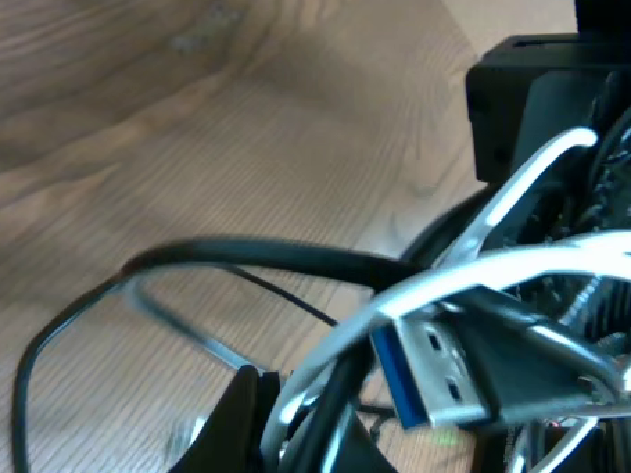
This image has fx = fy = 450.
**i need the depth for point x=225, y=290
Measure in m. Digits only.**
0.281

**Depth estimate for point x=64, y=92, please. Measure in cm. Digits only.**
24.5

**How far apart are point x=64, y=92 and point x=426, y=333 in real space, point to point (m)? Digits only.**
0.254

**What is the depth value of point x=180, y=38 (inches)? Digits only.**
12.5

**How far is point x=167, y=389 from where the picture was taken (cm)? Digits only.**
23.6

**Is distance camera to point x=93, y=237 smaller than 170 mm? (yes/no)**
no

